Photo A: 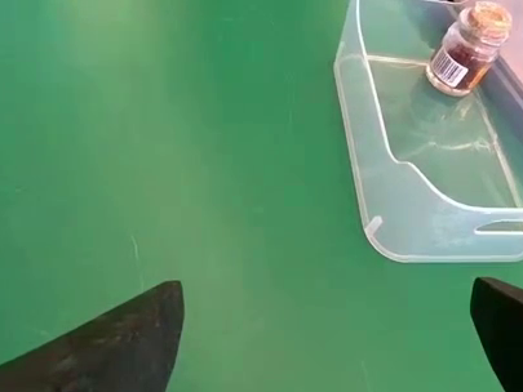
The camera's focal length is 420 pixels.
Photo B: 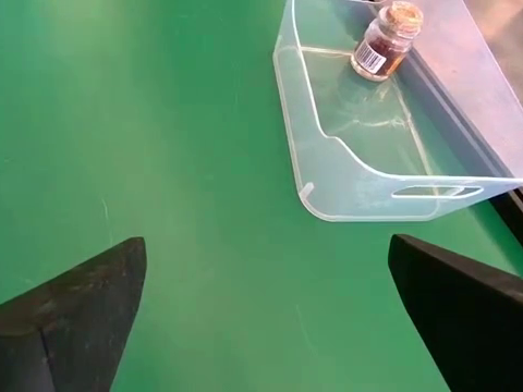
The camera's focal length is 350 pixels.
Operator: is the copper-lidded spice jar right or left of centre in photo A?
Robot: right
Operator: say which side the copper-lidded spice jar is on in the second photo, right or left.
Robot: right
